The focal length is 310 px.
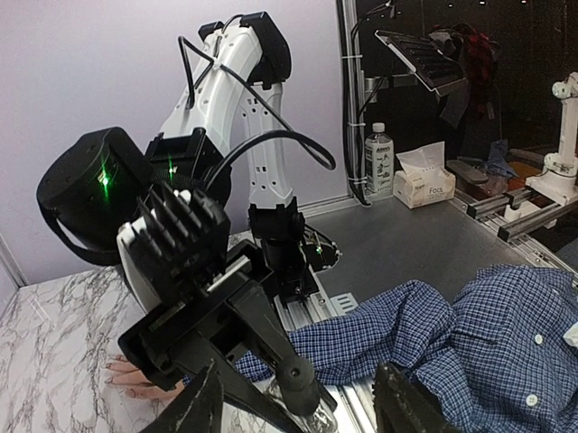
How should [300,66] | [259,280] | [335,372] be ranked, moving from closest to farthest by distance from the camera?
1. [259,280]
2. [335,372]
3. [300,66]

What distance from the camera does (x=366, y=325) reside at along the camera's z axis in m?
0.38

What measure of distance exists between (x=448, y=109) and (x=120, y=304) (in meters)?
1.39

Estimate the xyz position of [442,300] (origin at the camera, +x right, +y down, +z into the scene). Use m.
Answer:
(0.202, 0.107, 0.376)

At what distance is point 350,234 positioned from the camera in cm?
65.7

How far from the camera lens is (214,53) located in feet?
0.99

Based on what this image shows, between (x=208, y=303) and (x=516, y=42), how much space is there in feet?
7.57

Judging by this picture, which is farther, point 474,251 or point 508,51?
point 508,51

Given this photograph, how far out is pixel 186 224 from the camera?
0.10 metres

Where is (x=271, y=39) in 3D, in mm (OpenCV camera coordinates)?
(-29, -228, 333)

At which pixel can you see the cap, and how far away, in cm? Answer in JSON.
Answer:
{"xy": [378, 127], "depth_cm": 73.1}

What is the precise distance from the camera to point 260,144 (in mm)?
437

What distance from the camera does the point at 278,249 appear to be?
1.760 feet

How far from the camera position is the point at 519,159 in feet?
4.37

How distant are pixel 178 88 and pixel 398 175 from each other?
561 mm

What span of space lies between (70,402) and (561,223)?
1129 millimetres

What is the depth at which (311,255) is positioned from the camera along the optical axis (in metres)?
0.61

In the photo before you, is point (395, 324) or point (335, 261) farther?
point (335, 261)
